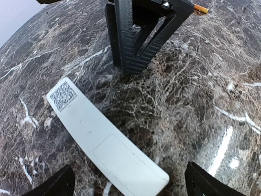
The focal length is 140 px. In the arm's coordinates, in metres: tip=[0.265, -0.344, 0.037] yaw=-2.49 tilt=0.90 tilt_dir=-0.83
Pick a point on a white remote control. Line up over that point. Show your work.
White remote control: pixel (101, 139)
Going straight down, the gripper lands at: (131, 172)
Offset right in the picture ≈ -0.023 m
Offset up in the picture ≈ 0.028 m
Picture right, in the arm's axes = (cos(yaw), sin(yaw)) = (cos(-2.49), sin(-2.49)) = (-0.795, -0.606)
Picture up, in the arm's axes = (-sin(yaw), cos(yaw)) = (0.606, -0.795)
Move = offset right × picture right + offset up × picture up = -0.023 × (-0.795, -0.606) + 0.028 × (0.606, -0.795) = (0.035, -0.008) m
New position = tip + move = (0.265, -0.344) + (0.035, -0.008) = (0.300, -0.352) m
Distance to move = √(0.035² + (-0.008)²) = 0.036 m
Lined up to begin with (within 0.02 m)? 0.036 ≥ 0.02, so no
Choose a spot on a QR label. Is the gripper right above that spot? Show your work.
QR label: pixel (63, 94)
Going straight down, the gripper lands at: (131, 172)
Offset right in the picture ≈ -0.070 m
Offset up in the picture ≈ 0.073 m
Picture right, in the arm's axes = (cos(yaw), sin(yaw)) = (cos(-2.49), sin(-2.49)) = (-0.795, -0.606)
Picture up, in the arm's axes = (-sin(yaw), cos(yaw)) = (0.606, -0.795)
Move = offset right × picture right + offset up × picture up = -0.070 × (-0.795, -0.606) + 0.073 × (0.606, -0.795) = (0.100, -0.016) m
New position = tip + move = (0.265, -0.344) + (0.100, -0.016) = (0.365, -0.360) m
Distance to move = √(0.100² + (-0.016)²) = 0.101 m
Lined up (within 0.02 m)? 0.101 ≥ 0.02, so no
